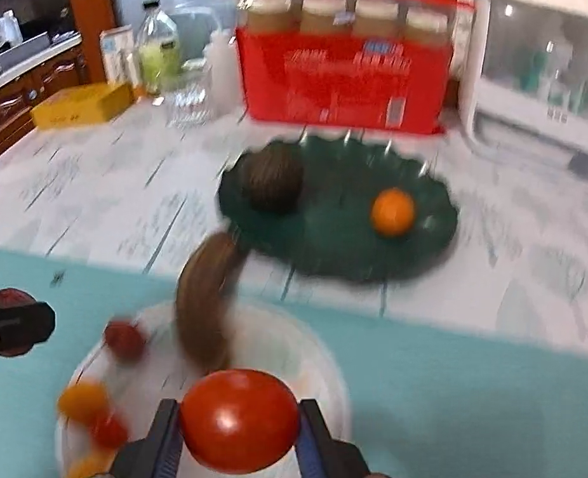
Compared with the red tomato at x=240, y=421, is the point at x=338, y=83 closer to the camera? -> no
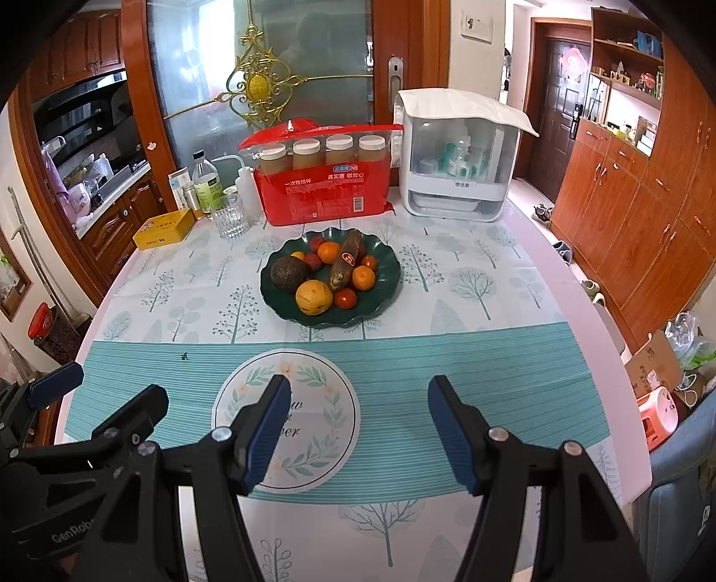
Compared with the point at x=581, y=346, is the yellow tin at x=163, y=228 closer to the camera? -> no
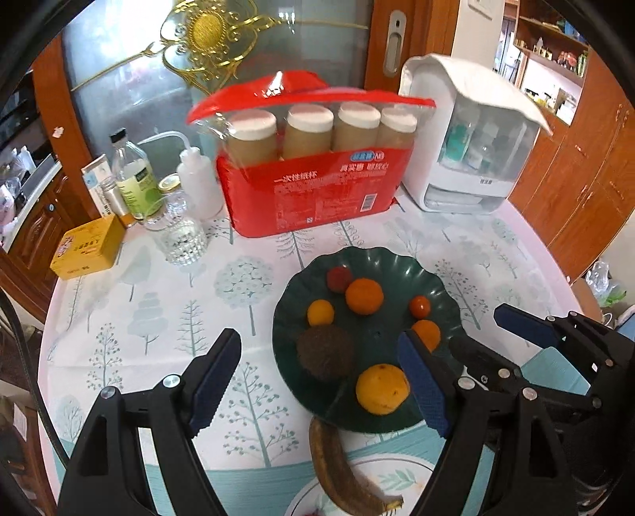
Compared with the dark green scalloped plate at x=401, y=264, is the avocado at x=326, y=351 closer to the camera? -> yes
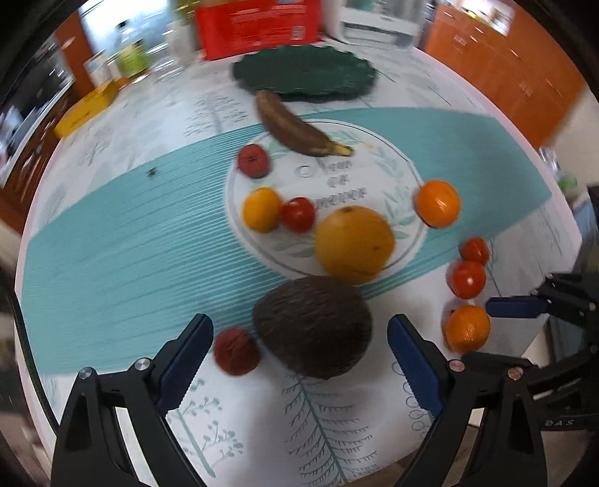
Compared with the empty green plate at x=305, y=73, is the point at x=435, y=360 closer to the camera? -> yes
